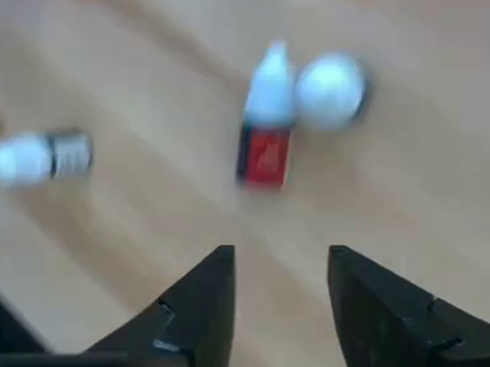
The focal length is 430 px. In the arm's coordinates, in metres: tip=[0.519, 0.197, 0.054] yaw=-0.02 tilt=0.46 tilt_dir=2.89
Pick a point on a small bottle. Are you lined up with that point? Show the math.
Small bottle: pixel (268, 109)
Where the gripper would land: (342, 213)
Error right in the picture ≈ -0.023 m
Error up in the picture ≈ 0.039 m
Picture right, in the arm's axes = (cos(yaw), sin(yaw)) = (cos(-0.02), sin(-0.02)) = (1.000, -0.020)
Picture up, in the arm's axes = (-sin(yaw), cos(yaw)) = (0.020, 1.000)
Move = error right × picture right + error up × picture up = -0.023 × (1.000, -0.020) + 0.039 × (0.020, 1.000) = (-0.022, 0.039) m
Goal = tip + move = (0.519, 0.197) + (-0.022, 0.039) = (0.497, 0.236) m
Distance to move = √((-0.022)² + 0.039²) = 0.045 m
Lined up (within 0.02 m)? 0.045 ≥ 0.02, so no
